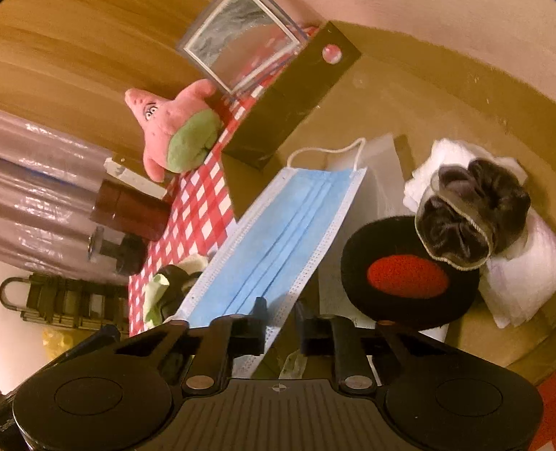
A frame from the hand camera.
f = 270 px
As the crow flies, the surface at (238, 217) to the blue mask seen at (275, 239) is 2.6 inches.
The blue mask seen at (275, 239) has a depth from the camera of 7.1 inches.
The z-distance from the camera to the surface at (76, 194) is 53.5 inches.
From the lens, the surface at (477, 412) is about 1.4 inches away.
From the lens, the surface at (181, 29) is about 17.6 inches away.
